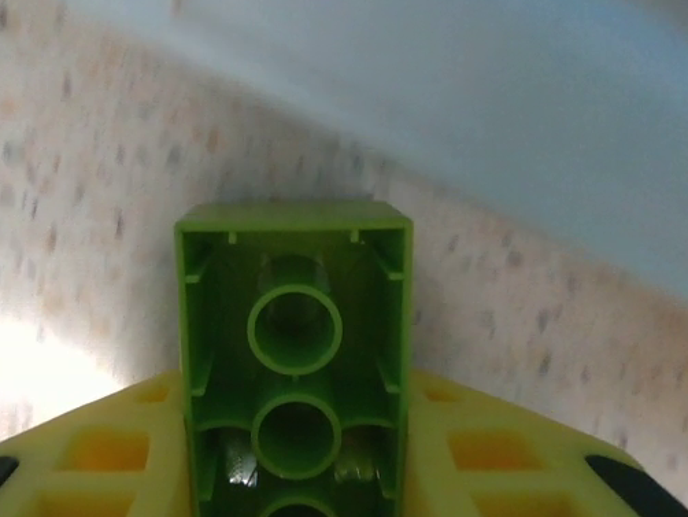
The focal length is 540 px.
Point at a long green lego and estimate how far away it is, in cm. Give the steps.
Location: (295, 288)
Opposite edges: (182, 362), (407, 362)
Span in pixels = 407 - 182 = 225 px
Real span ≈ 3.0 cm
Depth = focal length × real span / span in pixels = 540 × 3.0 / 225 = 7.2 cm
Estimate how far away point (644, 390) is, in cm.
9.9
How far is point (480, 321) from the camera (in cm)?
9.7
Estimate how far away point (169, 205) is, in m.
0.093
